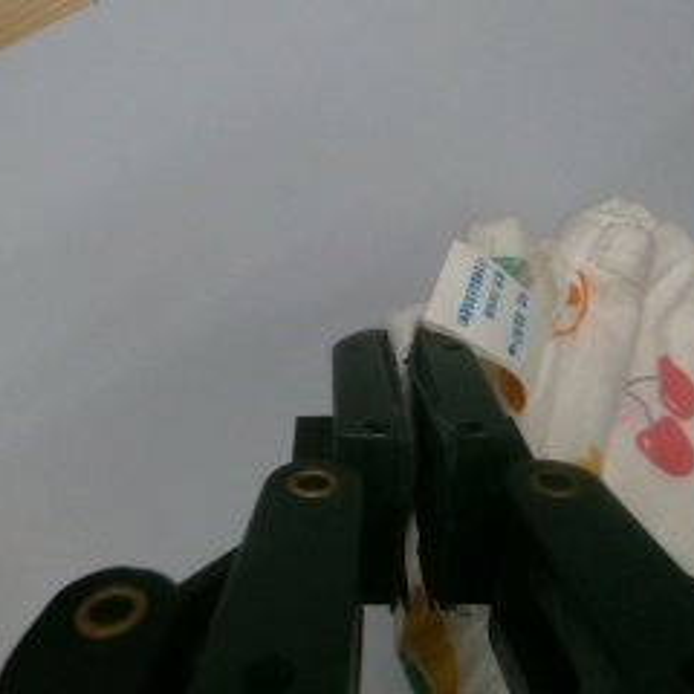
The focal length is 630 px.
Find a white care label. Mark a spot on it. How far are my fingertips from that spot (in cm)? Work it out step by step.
Where the fingertips would meet: at (386, 388), depth ≈ 11.4 cm
White care label: at (484, 310), depth ≈ 12.7 cm
Forward = object depth − fingertip depth = 12.7 − 11.4 = 1.3 cm
Right of the fingertips ≈ 2.1 cm
Down from the fingertips ≈ -1.5 cm
Total distance = √(forward² + right² + down²) = √(1.3² + 2.1² + (-1.5)²) = 2.9 cm
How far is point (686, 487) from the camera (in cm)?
13.2
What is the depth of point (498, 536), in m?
0.08
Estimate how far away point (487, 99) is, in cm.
28.8
